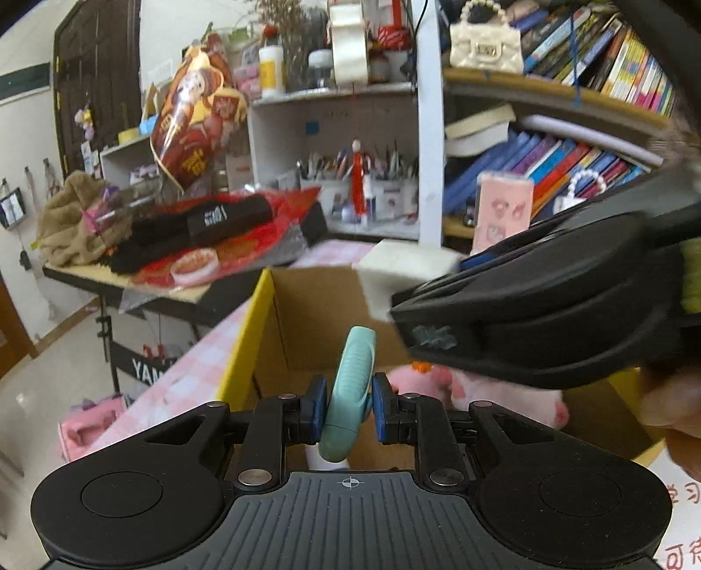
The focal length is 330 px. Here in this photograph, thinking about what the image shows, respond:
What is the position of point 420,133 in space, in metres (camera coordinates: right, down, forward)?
(0.112, -0.278, 0.483)

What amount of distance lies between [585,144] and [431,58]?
0.328 m

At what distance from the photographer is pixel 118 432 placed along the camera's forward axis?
24.8cm

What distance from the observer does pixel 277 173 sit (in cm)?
75.6

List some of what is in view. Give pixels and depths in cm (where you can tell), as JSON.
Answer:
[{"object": "cluttered side table", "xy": [197, 246], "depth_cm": 53.1}, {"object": "white block", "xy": [403, 270]}, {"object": "pink plush toy", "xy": [504, 393]}, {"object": "open yellow cardboard box", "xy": [246, 347], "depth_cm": 18.9}]

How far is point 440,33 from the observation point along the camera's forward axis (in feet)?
1.311

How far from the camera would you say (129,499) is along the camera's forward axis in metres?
0.044

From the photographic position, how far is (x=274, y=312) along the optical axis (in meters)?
0.272

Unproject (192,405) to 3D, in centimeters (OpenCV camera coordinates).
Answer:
(-16.0, 10.3, 28.6)

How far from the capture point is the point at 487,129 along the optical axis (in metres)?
0.479

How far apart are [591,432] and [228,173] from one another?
89.7cm

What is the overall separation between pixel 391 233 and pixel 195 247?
15.34 inches

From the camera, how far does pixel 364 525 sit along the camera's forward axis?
0.155ft

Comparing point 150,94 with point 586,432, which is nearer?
point 586,432

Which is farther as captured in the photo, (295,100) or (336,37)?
(295,100)

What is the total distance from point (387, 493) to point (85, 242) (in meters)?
0.905

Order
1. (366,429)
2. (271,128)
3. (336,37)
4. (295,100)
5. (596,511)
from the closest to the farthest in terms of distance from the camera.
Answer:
1. (596,511)
2. (366,429)
3. (336,37)
4. (295,100)
5. (271,128)

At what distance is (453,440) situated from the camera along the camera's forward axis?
74 millimetres
